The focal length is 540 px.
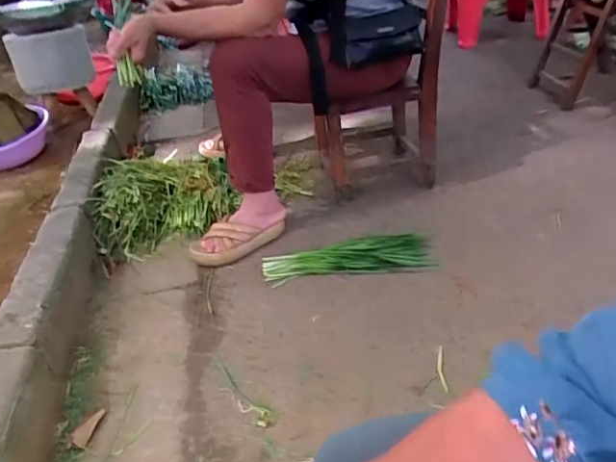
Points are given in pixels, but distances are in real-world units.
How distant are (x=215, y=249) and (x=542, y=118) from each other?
3.519ft

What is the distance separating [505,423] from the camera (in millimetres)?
279

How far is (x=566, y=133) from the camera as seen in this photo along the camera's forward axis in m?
1.554

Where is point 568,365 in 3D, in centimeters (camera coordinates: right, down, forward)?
(14.6, 7.5, 29.4)

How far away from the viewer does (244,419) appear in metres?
0.920

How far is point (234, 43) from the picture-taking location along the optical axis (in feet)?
3.325

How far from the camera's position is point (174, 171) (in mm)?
1599

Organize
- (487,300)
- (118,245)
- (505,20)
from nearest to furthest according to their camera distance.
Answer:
(487,300), (118,245), (505,20)

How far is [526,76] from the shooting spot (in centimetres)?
182.7

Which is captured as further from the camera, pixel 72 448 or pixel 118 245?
pixel 118 245

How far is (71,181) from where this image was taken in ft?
4.767

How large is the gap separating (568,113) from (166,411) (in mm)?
1412

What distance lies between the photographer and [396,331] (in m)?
1.040

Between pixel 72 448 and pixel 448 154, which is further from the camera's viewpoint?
pixel 448 154

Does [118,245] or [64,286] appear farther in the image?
[118,245]

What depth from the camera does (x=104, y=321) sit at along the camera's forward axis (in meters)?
1.185

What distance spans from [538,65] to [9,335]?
1.722 metres

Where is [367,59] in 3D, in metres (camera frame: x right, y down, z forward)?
(0.126, -0.360, 1.158)

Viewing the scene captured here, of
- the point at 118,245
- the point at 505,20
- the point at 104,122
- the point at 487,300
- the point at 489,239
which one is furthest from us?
the point at 505,20

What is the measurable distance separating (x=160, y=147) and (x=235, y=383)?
46.60 inches

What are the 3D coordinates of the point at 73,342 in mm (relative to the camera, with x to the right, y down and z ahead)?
(-469, 224, 1108)

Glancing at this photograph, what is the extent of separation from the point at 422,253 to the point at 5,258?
104.1 cm

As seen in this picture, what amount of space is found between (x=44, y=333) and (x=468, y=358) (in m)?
0.772
